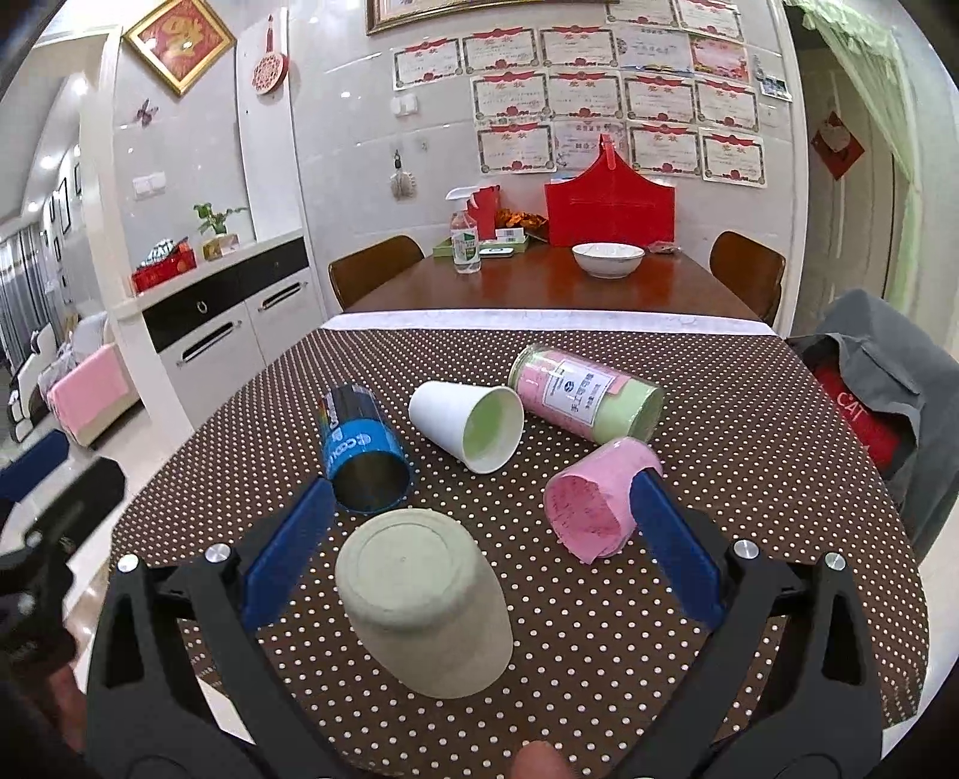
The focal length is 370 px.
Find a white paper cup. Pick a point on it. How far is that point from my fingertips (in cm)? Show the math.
Where the fingertips would meet: at (485, 471), depth ≈ 12.9 cm
White paper cup: at (487, 444), depth ≈ 32.9 cm
Ahead = object depth - fingertip depth = 32.9 - 12.9 = 20.0 cm
Right of the fingertips ≈ 0.4 cm
Down from the fingertips ≈ 3.1 cm
Straight-line distance = sqrt(ahead^2 + right^2 + down^2) = sqrt(20.0^2 + 0.4^2 + 3.1^2) = 20.2 cm
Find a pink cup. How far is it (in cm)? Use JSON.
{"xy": [587, 498], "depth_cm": 25.3}
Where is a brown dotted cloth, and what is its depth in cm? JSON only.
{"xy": [754, 447], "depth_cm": 28.1}
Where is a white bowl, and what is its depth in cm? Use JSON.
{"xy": [604, 260], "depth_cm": 73.4}
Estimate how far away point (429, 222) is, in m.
1.37
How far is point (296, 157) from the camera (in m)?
1.32
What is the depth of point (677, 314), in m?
0.57
